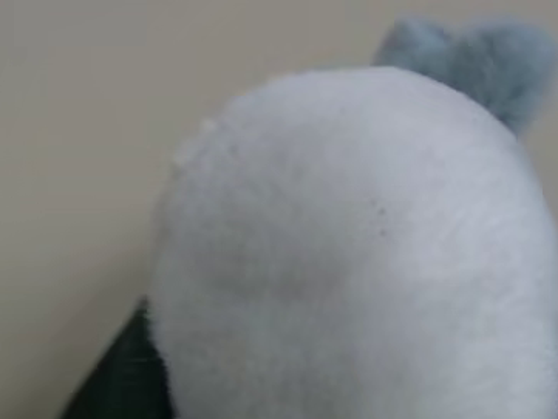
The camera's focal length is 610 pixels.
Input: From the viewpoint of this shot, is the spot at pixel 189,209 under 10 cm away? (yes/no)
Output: Yes.
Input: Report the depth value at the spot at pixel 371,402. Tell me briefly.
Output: Maybe 6.2 cm.
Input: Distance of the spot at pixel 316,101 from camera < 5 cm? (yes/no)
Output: No.
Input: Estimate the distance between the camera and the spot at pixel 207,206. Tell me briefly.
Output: 7.2 cm from the camera.
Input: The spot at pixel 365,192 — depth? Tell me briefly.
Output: Close to 6.6 cm.
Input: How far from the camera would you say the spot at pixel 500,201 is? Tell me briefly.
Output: The depth is 7.1 cm.
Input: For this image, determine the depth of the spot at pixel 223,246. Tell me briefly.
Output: I'd estimate 7.0 cm.
